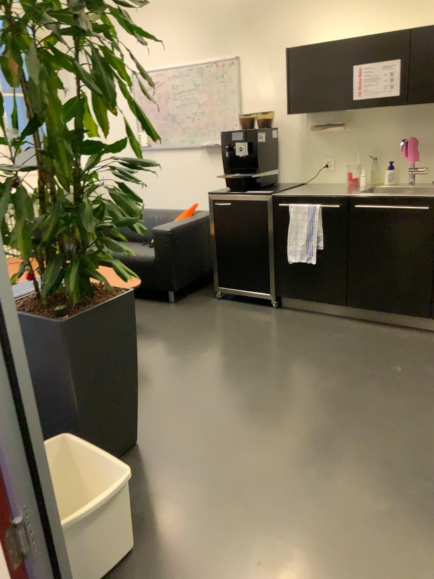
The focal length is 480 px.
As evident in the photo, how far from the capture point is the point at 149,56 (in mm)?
4297

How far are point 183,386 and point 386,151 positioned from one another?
2244 mm

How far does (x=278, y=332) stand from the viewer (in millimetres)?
3365

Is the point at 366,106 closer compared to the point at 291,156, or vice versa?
the point at 366,106

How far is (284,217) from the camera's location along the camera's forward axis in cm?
345

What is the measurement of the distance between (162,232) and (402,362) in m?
2.11

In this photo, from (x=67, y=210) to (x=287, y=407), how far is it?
1.45 metres

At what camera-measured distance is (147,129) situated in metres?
1.79

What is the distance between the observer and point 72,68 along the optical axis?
5.40 ft

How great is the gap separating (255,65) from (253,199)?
120 centimetres

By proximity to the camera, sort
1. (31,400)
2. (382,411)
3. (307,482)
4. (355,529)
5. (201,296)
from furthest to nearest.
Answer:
(201,296)
(382,411)
(307,482)
(355,529)
(31,400)

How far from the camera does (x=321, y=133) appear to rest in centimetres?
377

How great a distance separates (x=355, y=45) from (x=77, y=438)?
2899 mm

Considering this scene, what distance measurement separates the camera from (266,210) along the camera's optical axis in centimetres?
353

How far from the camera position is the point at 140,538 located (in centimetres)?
171

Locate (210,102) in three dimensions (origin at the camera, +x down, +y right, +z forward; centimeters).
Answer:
(-159, -5, 423)

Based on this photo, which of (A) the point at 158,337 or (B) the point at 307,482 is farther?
(A) the point at 158,337

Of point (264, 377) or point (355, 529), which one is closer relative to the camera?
point (355, 529)

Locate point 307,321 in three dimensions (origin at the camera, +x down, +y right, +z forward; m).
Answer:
(0.28, 0.67, 3.53)

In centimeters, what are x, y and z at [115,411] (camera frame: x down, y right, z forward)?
(55, -43, 207)

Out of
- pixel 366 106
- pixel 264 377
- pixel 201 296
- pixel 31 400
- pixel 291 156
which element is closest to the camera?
pixel 31 400

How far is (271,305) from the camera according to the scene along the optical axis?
3766 millimetres

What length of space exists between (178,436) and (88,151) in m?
1.34
